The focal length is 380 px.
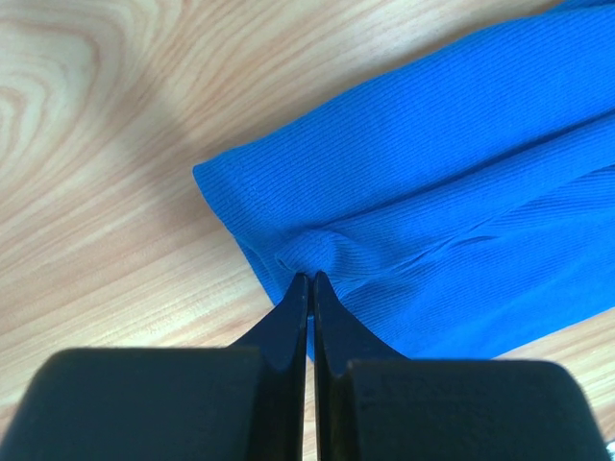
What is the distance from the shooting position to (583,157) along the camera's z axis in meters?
0.147

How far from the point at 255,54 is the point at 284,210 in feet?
0.186

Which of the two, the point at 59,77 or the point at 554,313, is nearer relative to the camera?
the point at 59,77

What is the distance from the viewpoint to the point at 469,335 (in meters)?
0.196

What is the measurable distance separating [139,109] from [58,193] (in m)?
0.047

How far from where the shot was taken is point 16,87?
12.4cm

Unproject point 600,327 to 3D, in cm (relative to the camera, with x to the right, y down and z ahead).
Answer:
(17.2, 5.7, 22.3)

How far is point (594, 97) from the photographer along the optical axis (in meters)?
0.142

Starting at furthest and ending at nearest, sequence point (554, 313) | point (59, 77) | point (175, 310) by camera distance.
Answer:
1. point (554, 313)
2. point (175, 310)
3. point (59, 77)

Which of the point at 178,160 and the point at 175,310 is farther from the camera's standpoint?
the point at 175,310

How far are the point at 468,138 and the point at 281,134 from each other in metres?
0.072

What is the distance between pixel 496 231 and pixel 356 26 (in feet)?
0.336

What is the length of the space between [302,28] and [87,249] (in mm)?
121

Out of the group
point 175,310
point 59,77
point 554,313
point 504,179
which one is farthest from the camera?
point 554,313

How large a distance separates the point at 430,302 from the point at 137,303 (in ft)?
0.444

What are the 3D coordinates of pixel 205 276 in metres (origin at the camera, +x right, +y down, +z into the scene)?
(-0.048, 0.019, 0.167)

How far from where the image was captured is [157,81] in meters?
0.129

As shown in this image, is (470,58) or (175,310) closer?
(470,58)

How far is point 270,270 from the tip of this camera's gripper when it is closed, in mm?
21

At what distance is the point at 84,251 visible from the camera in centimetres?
15.3

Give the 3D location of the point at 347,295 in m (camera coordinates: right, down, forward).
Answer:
(0.015, 0.028, 0.170)

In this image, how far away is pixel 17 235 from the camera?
146 mm

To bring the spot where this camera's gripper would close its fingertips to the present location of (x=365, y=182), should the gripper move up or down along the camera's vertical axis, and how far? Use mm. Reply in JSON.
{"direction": "up", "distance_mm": 40}

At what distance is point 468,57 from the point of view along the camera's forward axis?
130 millimetres

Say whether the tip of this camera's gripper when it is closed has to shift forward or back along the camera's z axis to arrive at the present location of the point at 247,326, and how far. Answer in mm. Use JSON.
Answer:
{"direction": "forward", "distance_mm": 34}

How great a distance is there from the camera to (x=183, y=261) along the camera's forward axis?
0.162 meters

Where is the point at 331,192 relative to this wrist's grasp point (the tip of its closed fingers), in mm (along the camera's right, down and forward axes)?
(8, -36, -3)
